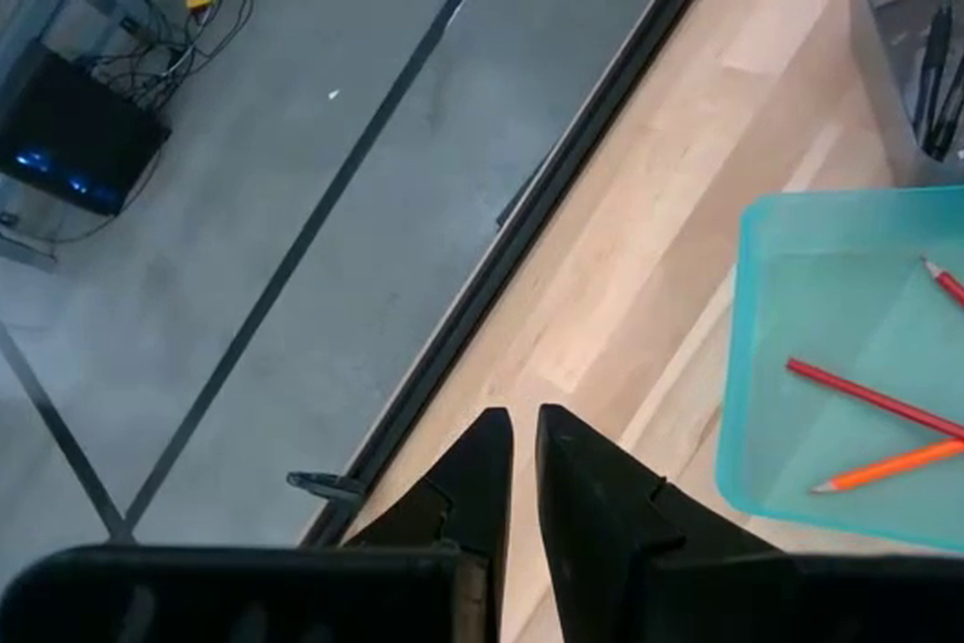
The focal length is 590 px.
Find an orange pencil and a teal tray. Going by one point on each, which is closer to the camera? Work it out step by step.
Orange pencil: pixel (911, 459), depth ~ 33.5 cm
Teal tray: pixel (844, 307), depth ~ 37.7 cm
Comparison: 33.5 < 37.7
Answer: orange pencil
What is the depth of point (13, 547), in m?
2.160
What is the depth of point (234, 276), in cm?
203.3
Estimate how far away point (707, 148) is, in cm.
45.8
